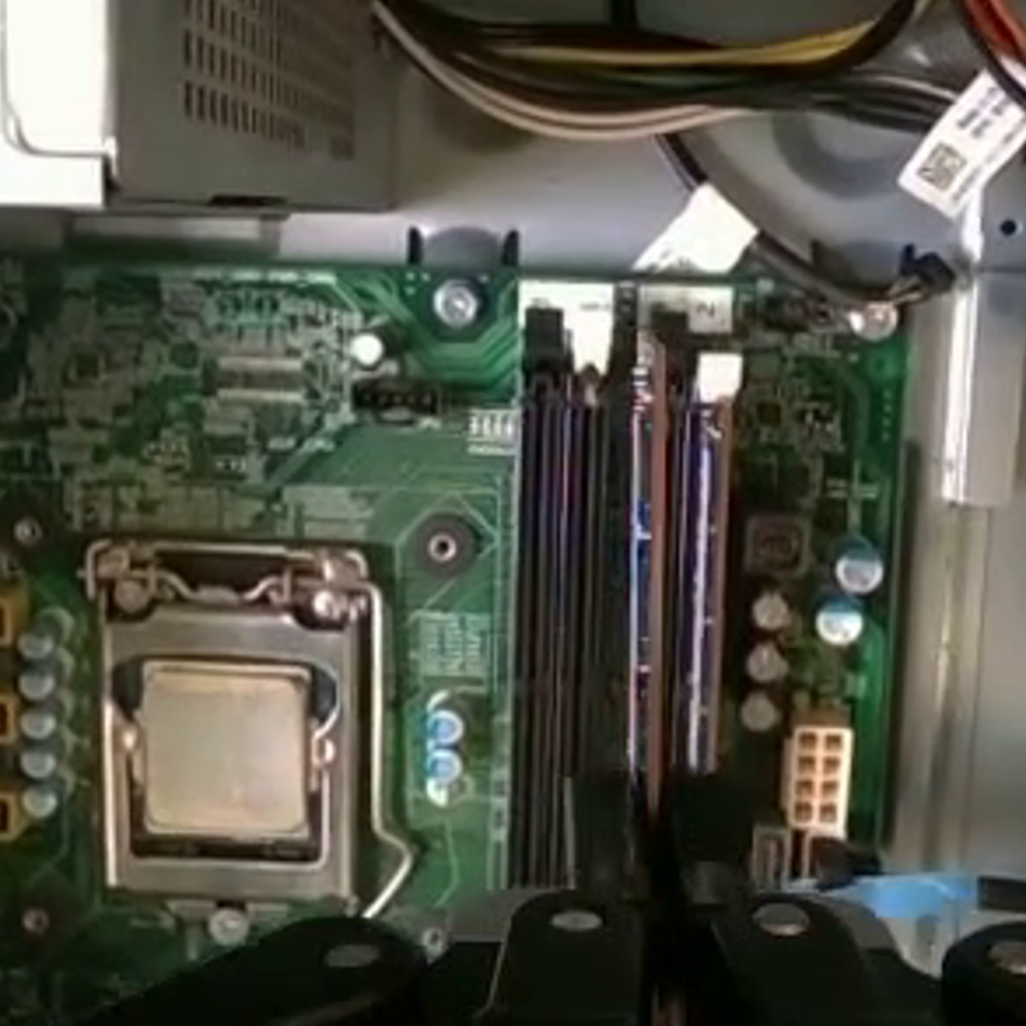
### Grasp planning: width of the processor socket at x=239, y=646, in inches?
1.9

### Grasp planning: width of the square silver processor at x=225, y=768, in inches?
1.2

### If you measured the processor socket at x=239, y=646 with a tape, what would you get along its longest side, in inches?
2.6

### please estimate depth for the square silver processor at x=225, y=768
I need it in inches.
9.7

